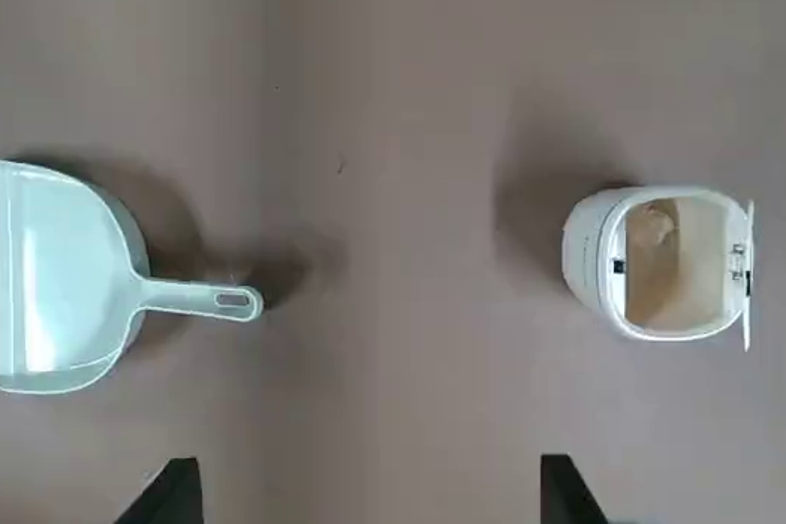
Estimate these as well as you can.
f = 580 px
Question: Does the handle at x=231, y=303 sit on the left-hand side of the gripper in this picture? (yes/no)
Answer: yes

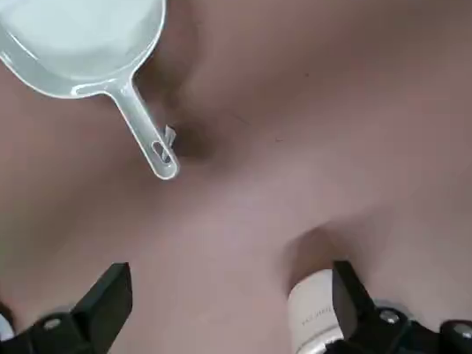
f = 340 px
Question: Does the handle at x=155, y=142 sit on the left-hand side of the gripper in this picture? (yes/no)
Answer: yes

